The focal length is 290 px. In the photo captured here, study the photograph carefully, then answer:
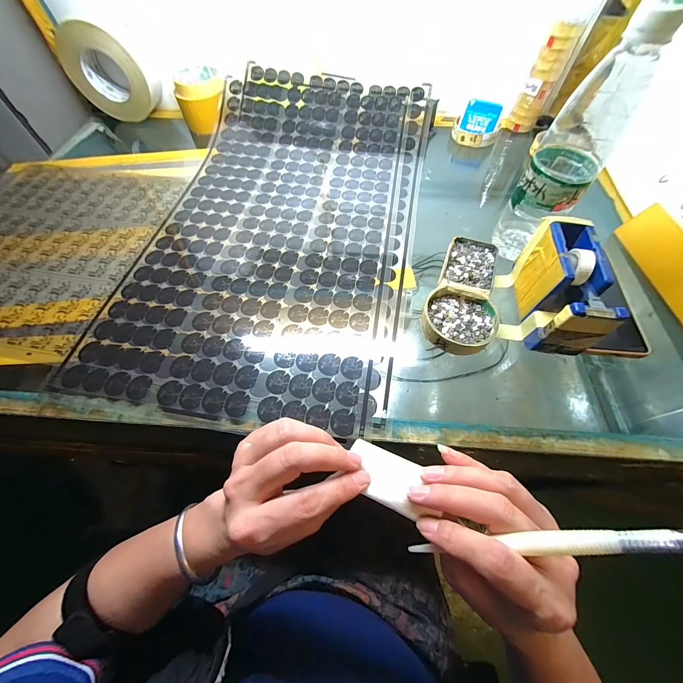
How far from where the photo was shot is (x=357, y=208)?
17.60 inches

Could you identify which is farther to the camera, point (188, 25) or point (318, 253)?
point (188, 25)

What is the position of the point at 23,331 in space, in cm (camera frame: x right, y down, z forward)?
(-37.7, -1.2, 34.2)

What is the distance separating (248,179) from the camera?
48.9 cm

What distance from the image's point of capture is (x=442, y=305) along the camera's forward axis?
0.342 m

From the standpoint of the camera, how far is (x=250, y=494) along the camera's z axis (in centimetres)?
17.2

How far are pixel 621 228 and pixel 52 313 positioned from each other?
76.4cm

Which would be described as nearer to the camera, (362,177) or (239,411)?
(239,411)

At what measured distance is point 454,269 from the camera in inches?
14.53

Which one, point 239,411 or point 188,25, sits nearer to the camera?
point 239,411

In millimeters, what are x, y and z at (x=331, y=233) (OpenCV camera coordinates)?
(-15, -157, 419)

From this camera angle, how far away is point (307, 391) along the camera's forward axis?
0.298 m

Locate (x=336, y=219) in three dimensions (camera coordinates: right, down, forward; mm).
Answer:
(-7, -184, 435)

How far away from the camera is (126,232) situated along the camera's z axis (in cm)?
42.7

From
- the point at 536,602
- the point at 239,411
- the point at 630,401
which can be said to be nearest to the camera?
the point at 536,602

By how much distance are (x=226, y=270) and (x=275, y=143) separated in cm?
30.0

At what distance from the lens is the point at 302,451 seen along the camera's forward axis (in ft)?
0.565

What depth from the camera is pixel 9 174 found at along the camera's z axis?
505mm

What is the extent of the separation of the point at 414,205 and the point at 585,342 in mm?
299

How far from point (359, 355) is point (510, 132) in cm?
59.9

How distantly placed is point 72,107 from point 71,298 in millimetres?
773

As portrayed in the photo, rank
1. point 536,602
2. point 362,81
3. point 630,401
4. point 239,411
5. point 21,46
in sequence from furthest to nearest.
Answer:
point 21,46 > point 362,81 > point 630,401 > point 239,411 > point 536,602

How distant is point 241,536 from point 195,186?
0.522m
